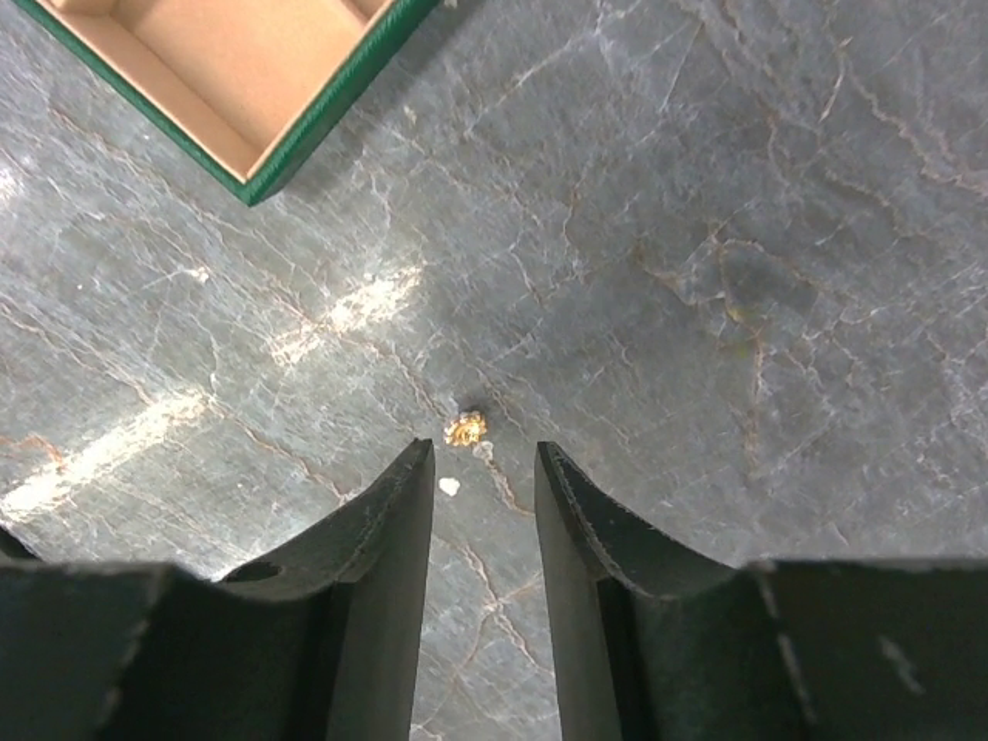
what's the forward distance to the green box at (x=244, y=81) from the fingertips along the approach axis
60 millimeters
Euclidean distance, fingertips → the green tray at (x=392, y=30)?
96 millimeters
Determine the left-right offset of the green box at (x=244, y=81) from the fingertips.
left 54 millimeters
